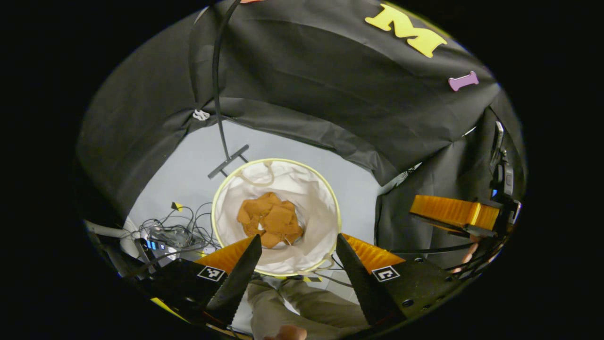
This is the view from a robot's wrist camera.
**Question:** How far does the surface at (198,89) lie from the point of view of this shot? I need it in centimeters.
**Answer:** 61.9 cm

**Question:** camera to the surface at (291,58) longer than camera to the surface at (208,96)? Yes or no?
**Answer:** no

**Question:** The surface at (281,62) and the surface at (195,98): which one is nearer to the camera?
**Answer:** the surface at (281,62)

